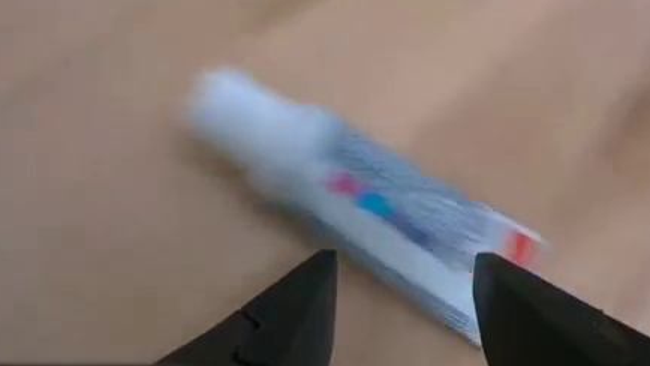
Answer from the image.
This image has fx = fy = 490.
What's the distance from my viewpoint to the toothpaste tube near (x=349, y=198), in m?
0.107 m

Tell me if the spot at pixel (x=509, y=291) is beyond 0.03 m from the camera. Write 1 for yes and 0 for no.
1

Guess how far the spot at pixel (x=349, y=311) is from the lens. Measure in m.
0.121 m

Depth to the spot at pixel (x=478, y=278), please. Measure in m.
0.102 m

